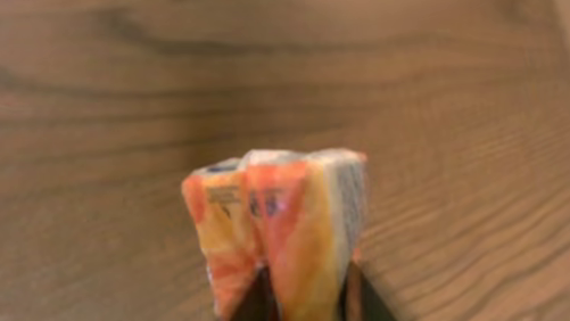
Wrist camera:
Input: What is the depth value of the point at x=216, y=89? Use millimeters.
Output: Somewhere near 220 mm.
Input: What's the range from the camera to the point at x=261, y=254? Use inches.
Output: Approximately 3.5 in.
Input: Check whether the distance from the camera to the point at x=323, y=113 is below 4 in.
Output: no
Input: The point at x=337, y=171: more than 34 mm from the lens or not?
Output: yes
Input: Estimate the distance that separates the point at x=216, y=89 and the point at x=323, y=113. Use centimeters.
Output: 7.0 cm
